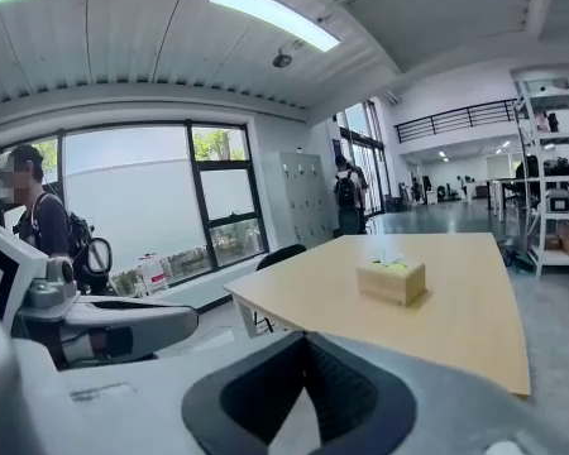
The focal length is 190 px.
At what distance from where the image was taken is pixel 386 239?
3.473 feet

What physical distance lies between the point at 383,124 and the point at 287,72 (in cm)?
333.5

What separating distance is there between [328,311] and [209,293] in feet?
7.587

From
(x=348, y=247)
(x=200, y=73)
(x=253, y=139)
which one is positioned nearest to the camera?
(x=348, y=247)

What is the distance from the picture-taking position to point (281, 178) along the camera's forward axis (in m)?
2.478

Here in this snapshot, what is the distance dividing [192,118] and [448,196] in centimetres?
569.2

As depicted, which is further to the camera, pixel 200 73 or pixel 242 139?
pixel 242 139

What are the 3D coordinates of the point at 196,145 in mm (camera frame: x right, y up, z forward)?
(-1224, 1123, 2477)

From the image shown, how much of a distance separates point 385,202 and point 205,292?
4651mm

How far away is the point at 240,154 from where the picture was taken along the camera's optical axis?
2.886 m

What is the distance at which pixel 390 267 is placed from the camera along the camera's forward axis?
0.451 metres

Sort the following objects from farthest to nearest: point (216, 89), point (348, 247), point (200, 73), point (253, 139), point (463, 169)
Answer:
1. point (463, 169)
2. point (253, 139)
3. point (216, 89)
4. point (200, 73)
5. point (348, 247)

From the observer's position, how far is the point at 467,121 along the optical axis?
2.862 metres

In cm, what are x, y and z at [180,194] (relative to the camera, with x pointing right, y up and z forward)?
(-135.4, 43.8, 236.1)

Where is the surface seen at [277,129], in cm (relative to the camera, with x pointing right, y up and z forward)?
(-13.6, 159.2, 295.7)

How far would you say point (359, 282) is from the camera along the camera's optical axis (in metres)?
0.511

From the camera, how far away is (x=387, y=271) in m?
0.435

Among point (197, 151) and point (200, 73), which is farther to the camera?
point (197, 151)

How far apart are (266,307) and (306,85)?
9.991ft

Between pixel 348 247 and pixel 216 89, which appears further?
pixel 216 89

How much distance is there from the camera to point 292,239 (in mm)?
2567

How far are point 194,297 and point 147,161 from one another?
1.795m

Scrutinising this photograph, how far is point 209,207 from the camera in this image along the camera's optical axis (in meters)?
2.572
